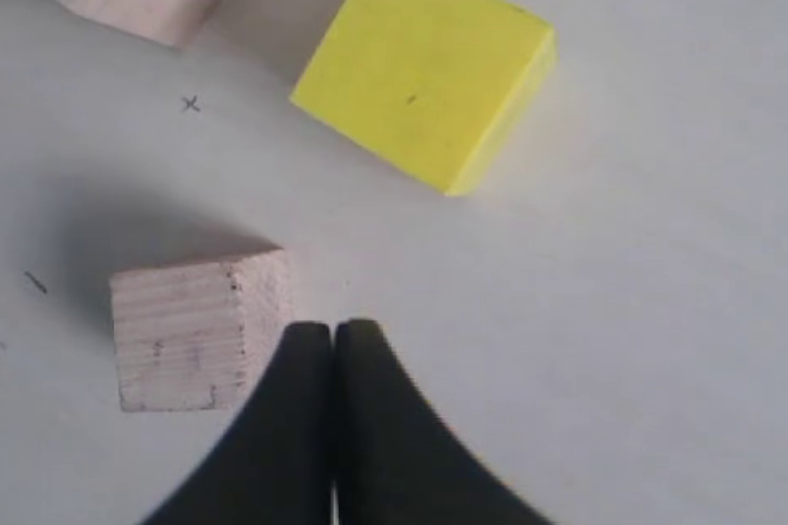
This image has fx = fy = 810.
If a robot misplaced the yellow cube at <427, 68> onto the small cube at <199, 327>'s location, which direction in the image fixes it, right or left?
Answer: right
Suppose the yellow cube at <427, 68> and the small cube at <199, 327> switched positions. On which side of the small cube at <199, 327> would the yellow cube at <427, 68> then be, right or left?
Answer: left
